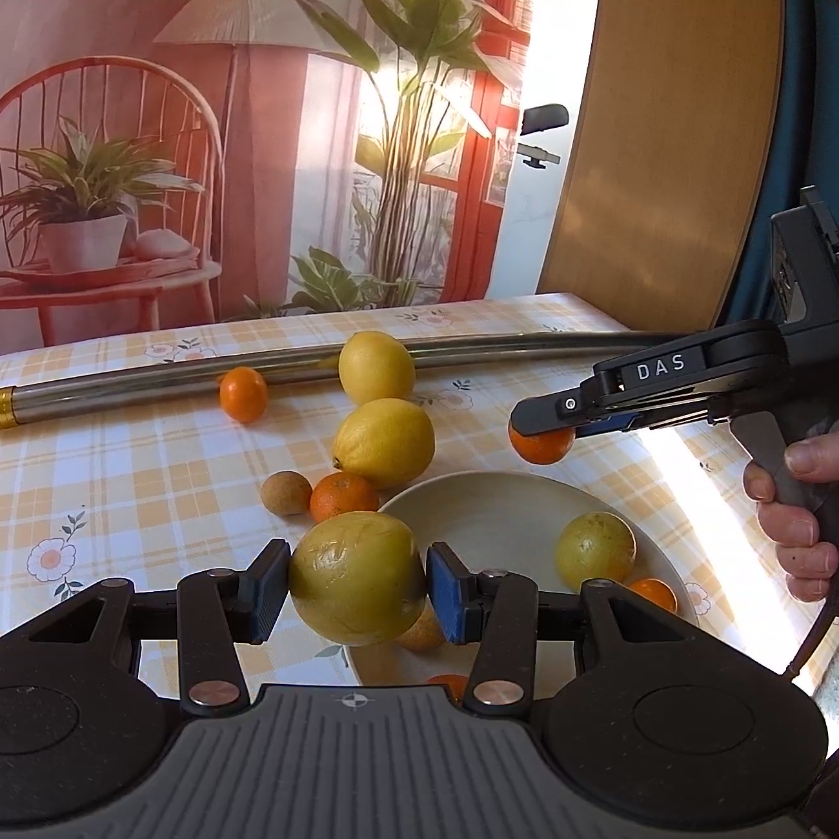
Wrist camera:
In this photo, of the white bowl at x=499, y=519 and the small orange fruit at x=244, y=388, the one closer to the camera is the white bowl.
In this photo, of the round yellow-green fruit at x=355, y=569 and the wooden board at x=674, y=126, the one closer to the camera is the round yellow-green fruit.
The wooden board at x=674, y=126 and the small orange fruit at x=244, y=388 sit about 28 inches from each other.
